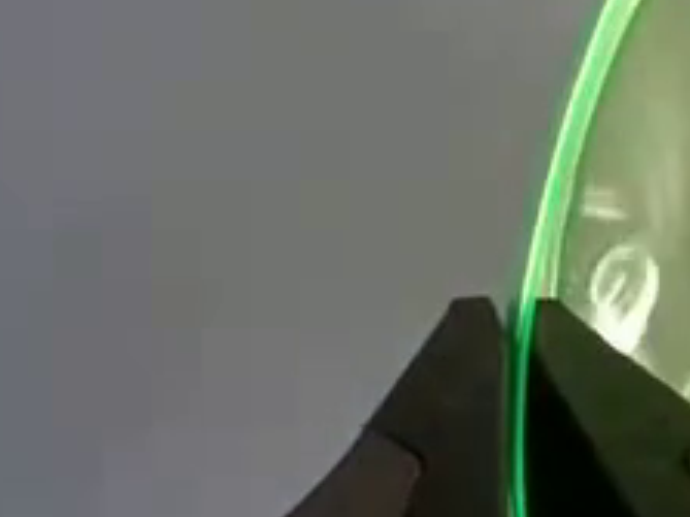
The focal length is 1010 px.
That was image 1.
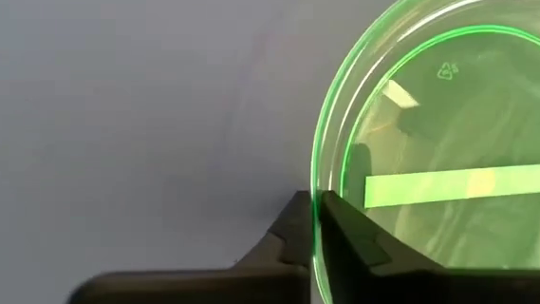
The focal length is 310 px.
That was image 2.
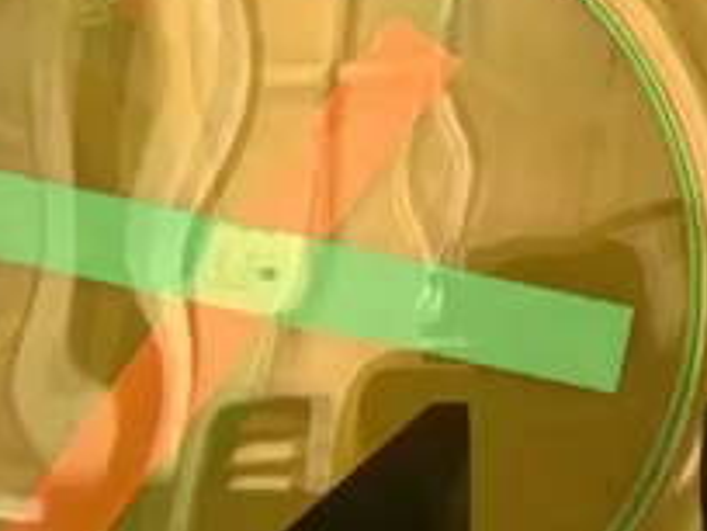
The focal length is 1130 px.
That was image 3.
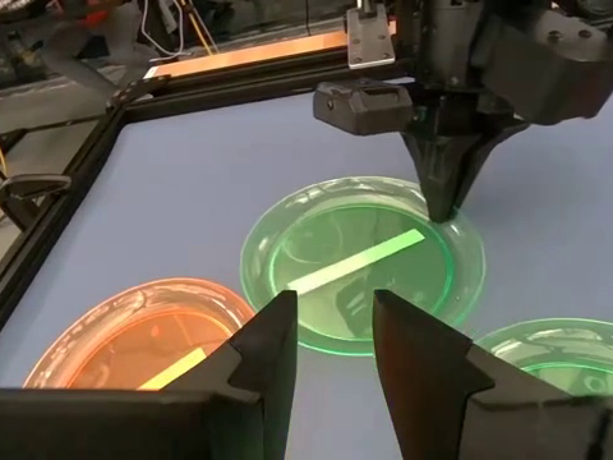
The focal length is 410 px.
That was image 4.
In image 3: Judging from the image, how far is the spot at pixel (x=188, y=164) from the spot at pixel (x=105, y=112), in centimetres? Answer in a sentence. My estimate is 1.4 centimeters.
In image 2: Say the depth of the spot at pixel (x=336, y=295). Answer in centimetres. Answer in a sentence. That's 8.2 centimeters.
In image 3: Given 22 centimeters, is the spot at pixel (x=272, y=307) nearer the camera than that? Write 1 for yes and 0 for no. 1
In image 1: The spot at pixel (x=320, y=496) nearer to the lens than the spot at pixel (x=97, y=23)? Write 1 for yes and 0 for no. 1
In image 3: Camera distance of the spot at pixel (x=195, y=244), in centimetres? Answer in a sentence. It's about 15.8 centimeters away.
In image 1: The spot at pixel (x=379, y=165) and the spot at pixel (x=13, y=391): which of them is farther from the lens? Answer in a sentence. That would be the spot at pixel (x=379, y=165).
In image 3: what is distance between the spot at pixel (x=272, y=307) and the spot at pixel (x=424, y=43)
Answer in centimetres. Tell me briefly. roughly 4.2 centimeters
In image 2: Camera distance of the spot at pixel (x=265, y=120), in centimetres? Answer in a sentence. The spot at pixel (x=265, y=120) sits about 10.5 centimeters away.
